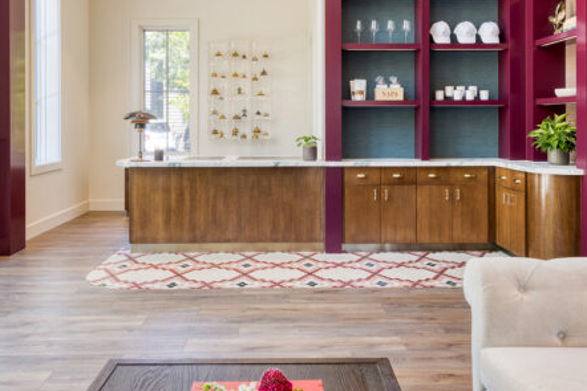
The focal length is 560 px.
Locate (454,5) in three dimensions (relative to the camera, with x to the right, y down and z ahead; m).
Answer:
(1.58, -1.85, 5.30)

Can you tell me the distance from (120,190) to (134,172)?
2929mm

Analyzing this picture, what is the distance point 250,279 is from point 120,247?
181 cm

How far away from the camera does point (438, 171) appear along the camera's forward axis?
510 cm

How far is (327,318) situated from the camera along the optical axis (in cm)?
350

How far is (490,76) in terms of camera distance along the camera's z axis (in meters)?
5.37

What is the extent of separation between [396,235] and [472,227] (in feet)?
2.28

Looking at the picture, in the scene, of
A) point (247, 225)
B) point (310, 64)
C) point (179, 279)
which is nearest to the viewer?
point (179, 279)

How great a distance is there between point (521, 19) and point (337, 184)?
2.29m

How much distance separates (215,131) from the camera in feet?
25.9

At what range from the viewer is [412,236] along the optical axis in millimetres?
5190

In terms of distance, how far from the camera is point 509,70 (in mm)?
5110

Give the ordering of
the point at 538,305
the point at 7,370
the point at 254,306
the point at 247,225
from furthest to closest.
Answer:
the point at 247,225
the point at 254,306
the point at 7,370
the point at 538,305

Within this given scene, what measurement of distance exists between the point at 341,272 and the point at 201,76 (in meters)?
4.35

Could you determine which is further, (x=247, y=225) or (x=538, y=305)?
(x=247, y=225)

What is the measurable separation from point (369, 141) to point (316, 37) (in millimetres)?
1871

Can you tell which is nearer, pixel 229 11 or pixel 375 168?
pixel 375 168

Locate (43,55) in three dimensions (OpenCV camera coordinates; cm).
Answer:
(-297, -168, 658)

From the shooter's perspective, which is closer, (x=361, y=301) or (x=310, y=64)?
(x=361, y=301)

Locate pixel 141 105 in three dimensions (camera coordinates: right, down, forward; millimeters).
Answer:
(-2160, -1298, 7945)

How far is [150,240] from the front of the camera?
5294 mm

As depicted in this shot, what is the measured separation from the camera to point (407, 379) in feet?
8.74

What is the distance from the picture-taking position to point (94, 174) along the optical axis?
795 cm
